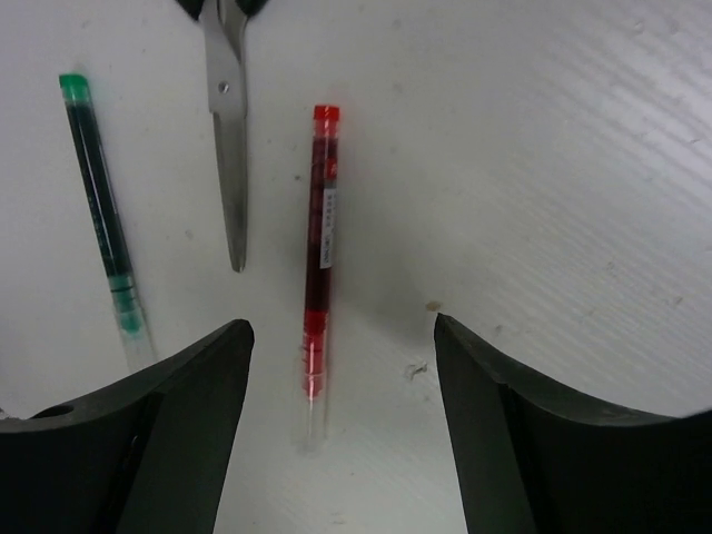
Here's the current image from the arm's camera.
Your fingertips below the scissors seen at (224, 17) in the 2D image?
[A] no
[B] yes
[B] yes
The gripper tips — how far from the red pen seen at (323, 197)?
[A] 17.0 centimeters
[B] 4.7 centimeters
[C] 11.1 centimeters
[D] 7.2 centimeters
[B] 4.7 centimeters
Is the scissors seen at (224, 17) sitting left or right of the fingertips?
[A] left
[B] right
[A] left
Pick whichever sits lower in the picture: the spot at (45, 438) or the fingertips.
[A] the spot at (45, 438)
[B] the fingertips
[A] the spot at (45, 438)
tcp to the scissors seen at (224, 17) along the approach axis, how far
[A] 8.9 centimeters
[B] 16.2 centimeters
[A] 8.9 centimeters
